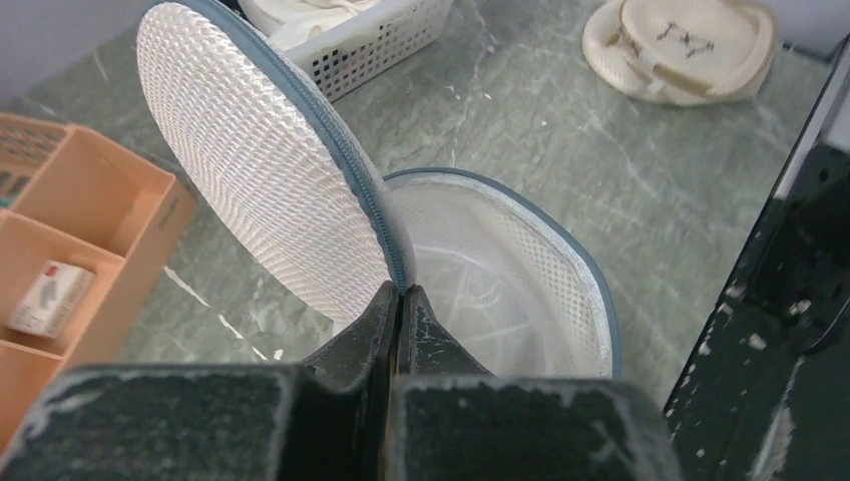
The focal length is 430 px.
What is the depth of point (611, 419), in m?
0.032
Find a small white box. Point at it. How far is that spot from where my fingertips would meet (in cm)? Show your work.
Where the fingertips would meet: at (406, 294), depth ≈ 14.9 cm
Small white box: at (42, 313), depth ≈ 31.4 cm
Forward = object depth - fingertip depth = 31.4 - 14.9 = 16.5 cm
Right of the fingertips ≈ -27.4 cm
Down from the fingertips ≈ 3.4 cm
Straight-line distance = sqrt(forward^2 + right^2 + down^2) = sqrt(16.5^2 + (-27.4)^2 + 3.4^2) = 32.2 cm
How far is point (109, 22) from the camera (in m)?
0.519
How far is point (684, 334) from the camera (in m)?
0.338
